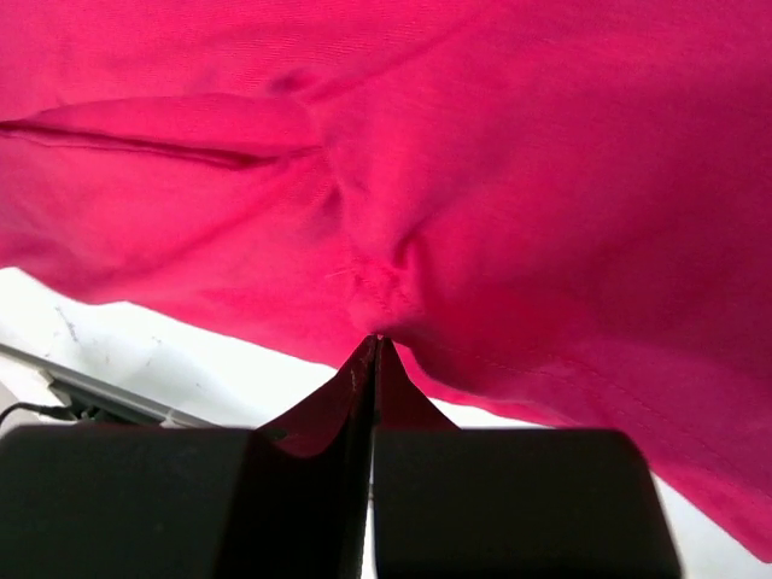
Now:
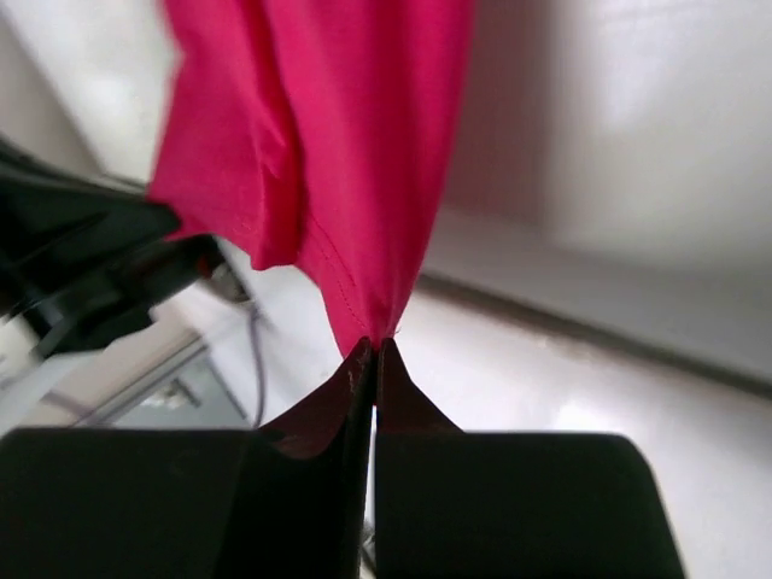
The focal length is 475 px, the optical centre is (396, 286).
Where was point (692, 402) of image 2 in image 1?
out of view
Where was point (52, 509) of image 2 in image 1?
on the gripper
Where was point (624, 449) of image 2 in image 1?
on the gripper
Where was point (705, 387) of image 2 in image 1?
out of view
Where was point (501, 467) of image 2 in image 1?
on the gripper
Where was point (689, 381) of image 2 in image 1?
out of view
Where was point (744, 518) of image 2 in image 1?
out of view
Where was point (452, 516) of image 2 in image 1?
on the gripper
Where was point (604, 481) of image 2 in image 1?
on the gripper
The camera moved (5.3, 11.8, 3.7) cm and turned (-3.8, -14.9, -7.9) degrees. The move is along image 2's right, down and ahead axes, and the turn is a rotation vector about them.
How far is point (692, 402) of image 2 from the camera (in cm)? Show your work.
In image 1: out of view, so can't triangulate
Depth ≈ 14.8 cm
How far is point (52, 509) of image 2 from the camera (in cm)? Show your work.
In image 1: it moves with the camera, so can't triangulate
Depth ≈ 3.1 cm
